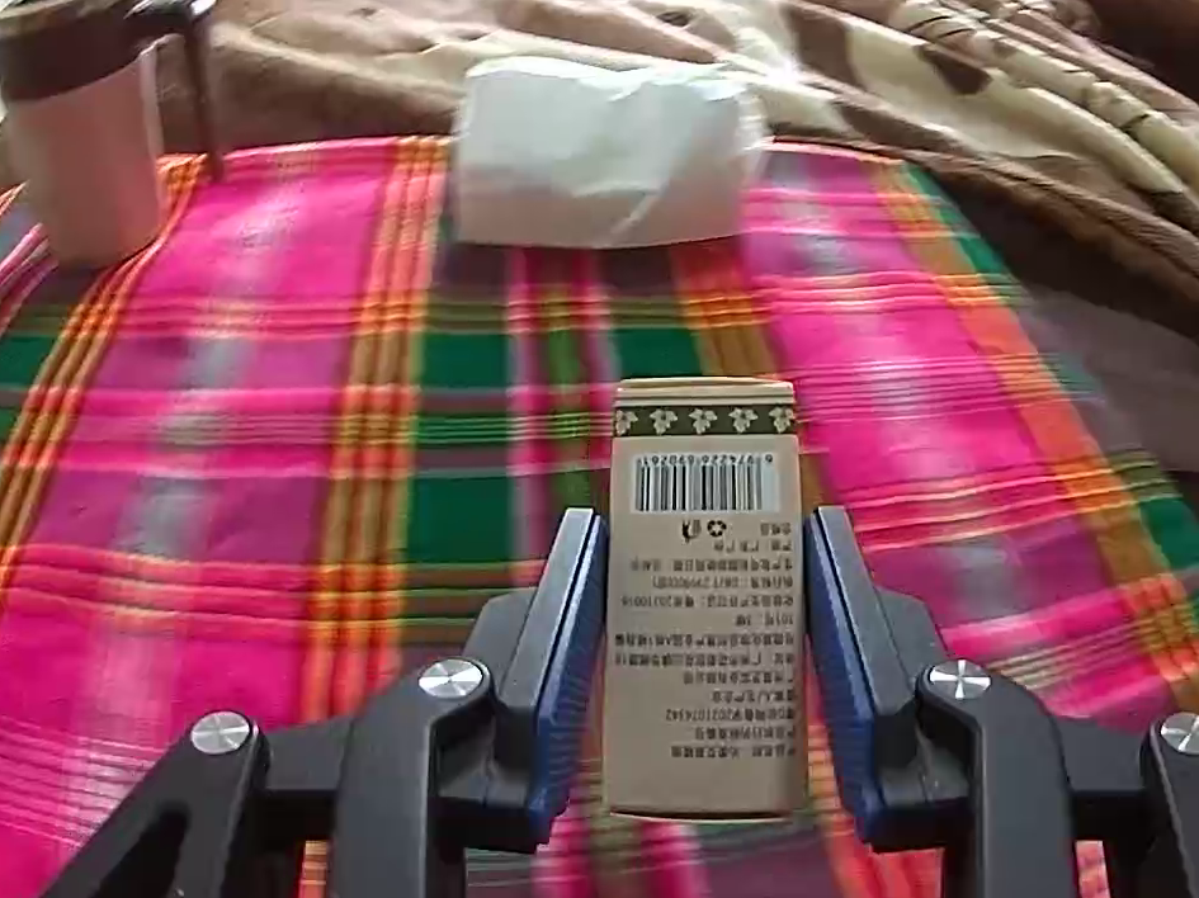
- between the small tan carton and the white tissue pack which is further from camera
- the white tissue pack
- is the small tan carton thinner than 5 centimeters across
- yep
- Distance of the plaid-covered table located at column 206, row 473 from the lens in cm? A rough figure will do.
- about 22 centimeters
